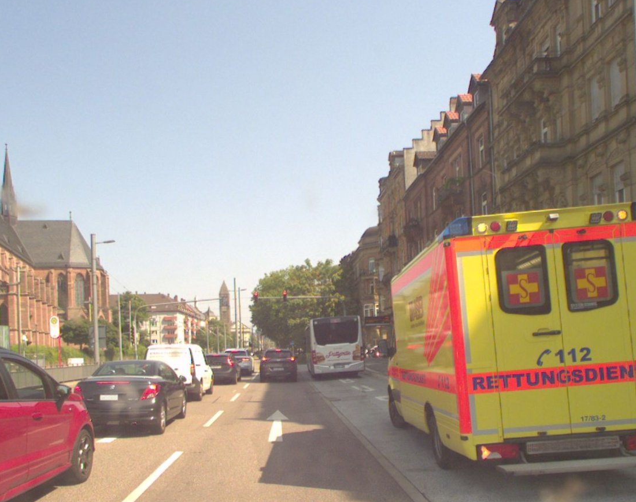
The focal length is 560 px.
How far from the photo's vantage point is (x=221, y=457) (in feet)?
24.8

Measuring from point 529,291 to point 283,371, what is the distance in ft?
70.2

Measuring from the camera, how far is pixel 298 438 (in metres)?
9.41

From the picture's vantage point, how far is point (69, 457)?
19.0ft

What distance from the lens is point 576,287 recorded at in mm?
5832

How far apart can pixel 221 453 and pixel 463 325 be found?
4.13 metres

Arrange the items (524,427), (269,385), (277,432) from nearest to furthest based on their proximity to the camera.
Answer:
(524,427) < (277,432) < (269,385)

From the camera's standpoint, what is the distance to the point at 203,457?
749cm

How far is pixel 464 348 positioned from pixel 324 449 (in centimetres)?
340

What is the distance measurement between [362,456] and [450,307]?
309 cm

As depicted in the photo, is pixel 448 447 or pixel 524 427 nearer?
pixel 524 427

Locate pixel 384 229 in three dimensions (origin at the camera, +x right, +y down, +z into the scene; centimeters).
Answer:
(754, -230, 6892)

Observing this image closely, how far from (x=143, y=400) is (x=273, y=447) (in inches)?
113

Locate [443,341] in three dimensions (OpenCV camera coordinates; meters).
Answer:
(1.31, 0.97, 6.06)

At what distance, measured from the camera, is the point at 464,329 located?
570cm

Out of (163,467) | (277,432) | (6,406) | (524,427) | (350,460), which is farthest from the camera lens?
(277,432)

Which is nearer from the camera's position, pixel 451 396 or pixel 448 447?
pixel 451 396

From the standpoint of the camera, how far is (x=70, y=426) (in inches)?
224

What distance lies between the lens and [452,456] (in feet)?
18.2

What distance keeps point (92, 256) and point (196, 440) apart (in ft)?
90.3

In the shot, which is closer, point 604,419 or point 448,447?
point 604,419

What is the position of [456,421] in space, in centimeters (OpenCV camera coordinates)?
(138, 171, 562)

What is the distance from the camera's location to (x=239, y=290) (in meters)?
65.4
